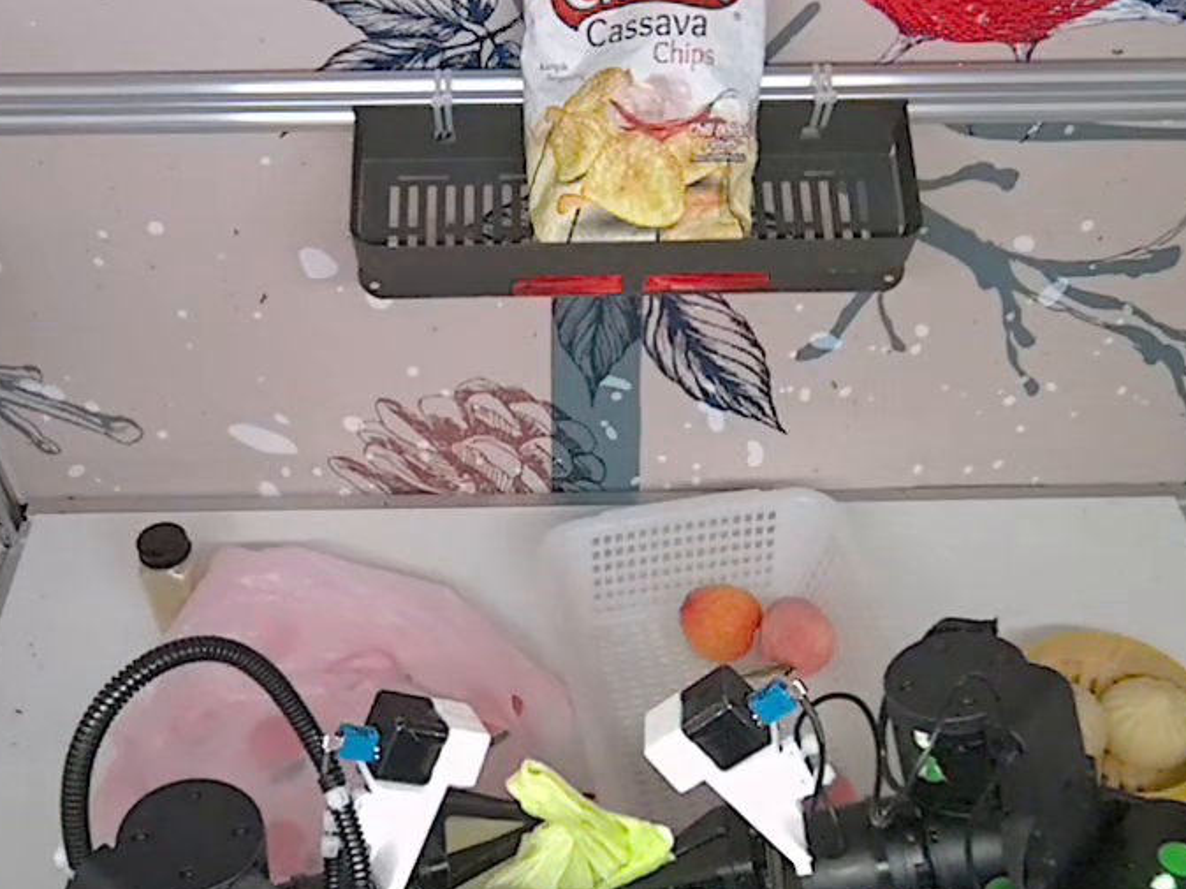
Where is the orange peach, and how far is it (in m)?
(720, 624), 1.064 m
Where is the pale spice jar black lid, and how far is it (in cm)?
(164, 546), 106.8 cm
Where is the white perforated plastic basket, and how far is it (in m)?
(622, 569), 1.104 m
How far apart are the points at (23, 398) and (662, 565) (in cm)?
61.6
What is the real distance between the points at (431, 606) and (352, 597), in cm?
6.8
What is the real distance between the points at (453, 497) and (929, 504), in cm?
46.3
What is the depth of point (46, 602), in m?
1.173
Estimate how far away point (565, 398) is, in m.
1.208
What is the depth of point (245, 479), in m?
1.260
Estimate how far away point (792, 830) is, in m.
0.546
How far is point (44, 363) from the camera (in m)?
1.173
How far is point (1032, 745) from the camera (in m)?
0.483
